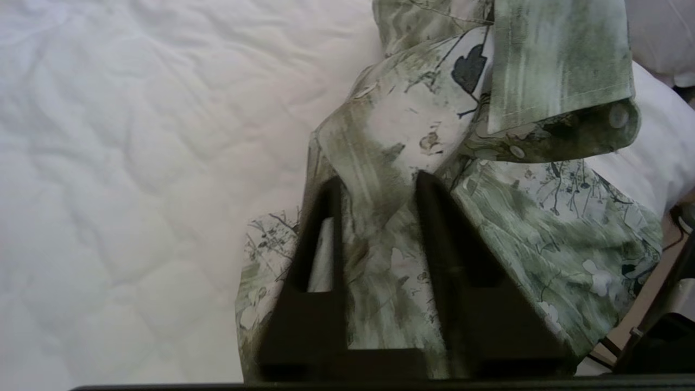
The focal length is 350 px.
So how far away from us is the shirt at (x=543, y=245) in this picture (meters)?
0.390 m.

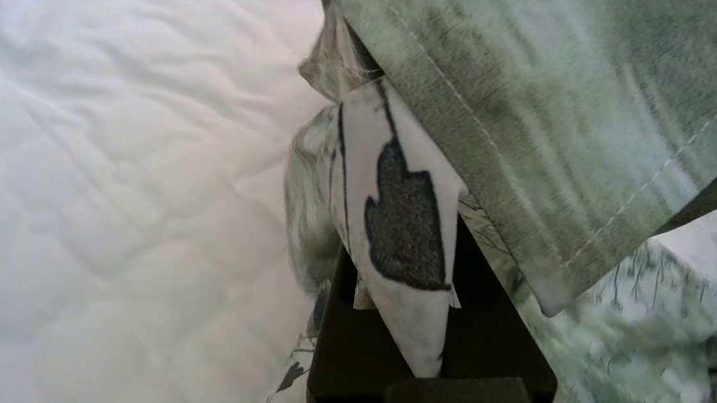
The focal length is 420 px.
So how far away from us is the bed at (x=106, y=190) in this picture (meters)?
0.317 m.

